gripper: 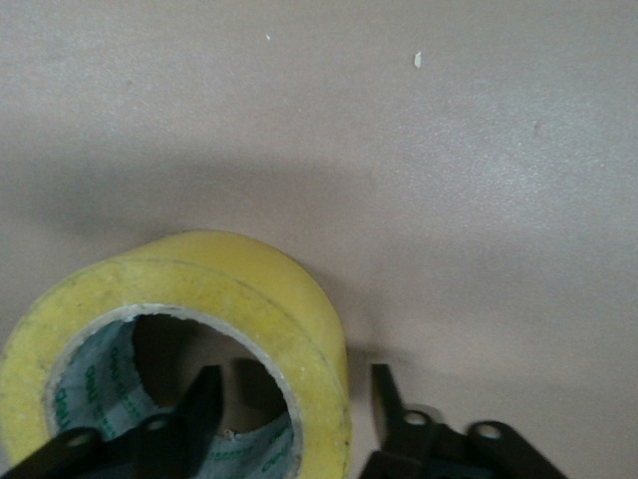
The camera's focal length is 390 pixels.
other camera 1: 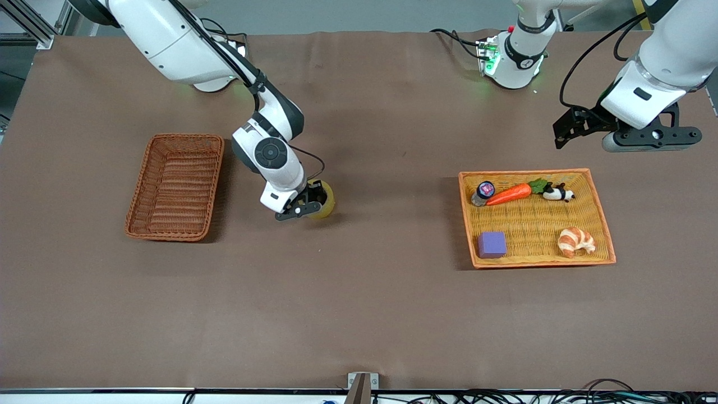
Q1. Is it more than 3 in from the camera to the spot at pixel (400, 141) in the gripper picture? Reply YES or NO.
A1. YES.

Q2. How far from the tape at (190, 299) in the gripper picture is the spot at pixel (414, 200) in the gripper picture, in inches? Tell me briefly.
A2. Estimated: 3.2 in.

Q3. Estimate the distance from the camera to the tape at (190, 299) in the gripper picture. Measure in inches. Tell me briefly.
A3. Maybe 4.3 in.

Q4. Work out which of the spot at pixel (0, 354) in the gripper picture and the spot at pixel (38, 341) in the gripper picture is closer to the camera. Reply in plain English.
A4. The spot at pixel (38, 341) in the gripper picture, I think.

